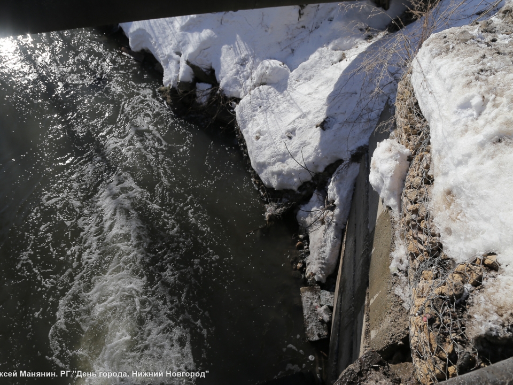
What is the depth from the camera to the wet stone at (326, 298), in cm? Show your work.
Edges: (327, 290), (327, 305)
True size across the line of sight ~ 19.9 cm
Size in the image = 305 - 290 = 15 px
Focal length ~ 320 px
Distance = focal length * true size / size in the image = 320 * 19.9 / 15 = 424.5 cm
